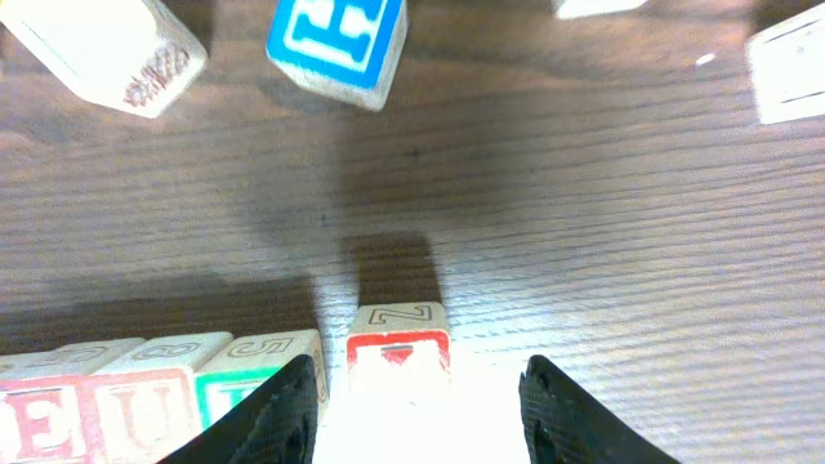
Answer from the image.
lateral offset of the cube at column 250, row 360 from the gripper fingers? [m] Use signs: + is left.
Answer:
+0.048
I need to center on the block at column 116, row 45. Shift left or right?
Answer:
left
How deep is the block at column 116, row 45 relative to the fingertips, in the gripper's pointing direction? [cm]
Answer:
4.8
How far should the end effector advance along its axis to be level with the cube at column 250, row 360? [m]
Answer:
0.024
